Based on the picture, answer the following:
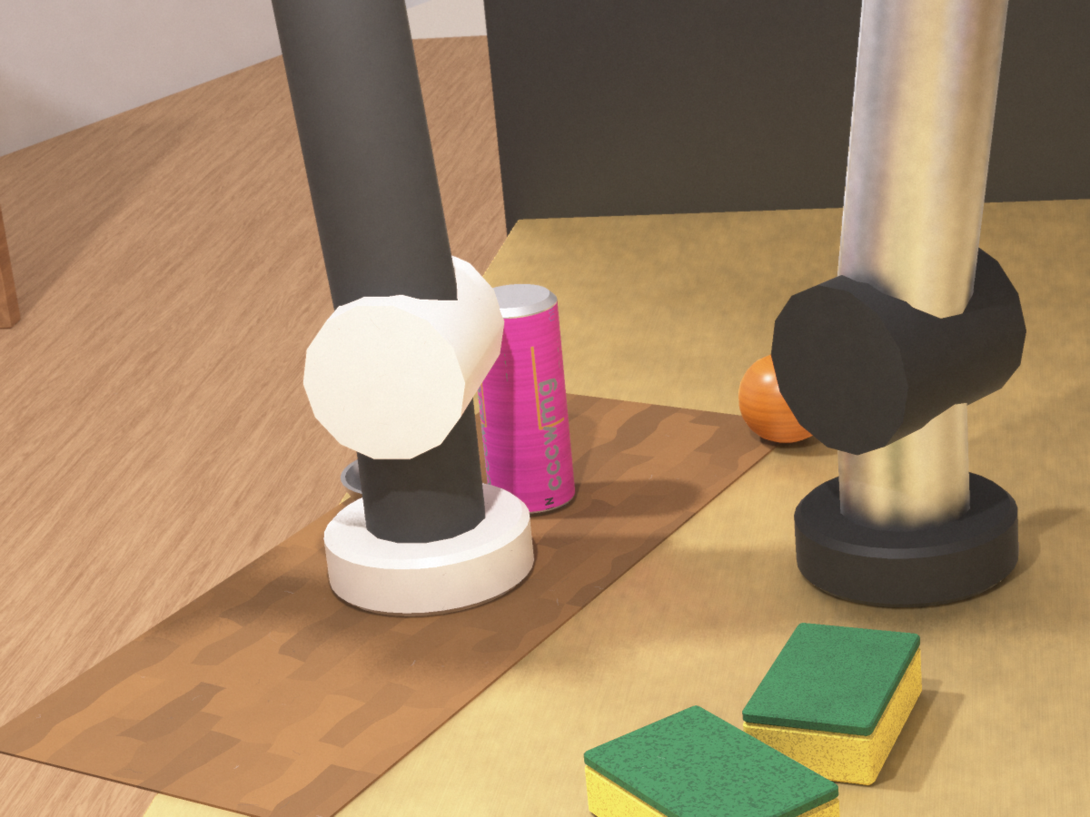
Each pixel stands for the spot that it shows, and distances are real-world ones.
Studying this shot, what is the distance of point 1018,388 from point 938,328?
0.346 metres

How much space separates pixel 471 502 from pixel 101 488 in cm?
202.1

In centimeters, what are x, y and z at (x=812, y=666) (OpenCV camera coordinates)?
(13.1, 12.6, 115.6)

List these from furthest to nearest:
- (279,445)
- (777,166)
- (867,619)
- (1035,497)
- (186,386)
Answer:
1. (186,386)
2. (279,445)
3. (777,166)
4. (1035,497)
5. (867,619)

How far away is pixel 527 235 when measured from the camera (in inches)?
78.44

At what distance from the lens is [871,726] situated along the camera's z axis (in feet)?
3.603

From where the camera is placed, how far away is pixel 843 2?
1.921m

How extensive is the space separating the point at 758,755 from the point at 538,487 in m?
0.376

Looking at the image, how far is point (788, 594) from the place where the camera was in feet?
4.291

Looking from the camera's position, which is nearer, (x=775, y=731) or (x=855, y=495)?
(x=775, y=731)

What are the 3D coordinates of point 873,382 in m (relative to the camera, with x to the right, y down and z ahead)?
(0.172, -0.014, 1.238)

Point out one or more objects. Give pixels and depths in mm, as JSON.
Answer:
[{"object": "can", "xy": [528, 404], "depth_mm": 1405}]

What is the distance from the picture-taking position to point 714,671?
123.1 centimetres

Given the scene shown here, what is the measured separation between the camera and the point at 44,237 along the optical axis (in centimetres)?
449.3

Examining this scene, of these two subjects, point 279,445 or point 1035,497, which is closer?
point 1035,497

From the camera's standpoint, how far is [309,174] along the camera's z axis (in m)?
1.275

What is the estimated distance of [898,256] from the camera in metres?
1.225

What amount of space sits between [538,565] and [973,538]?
0.835ft
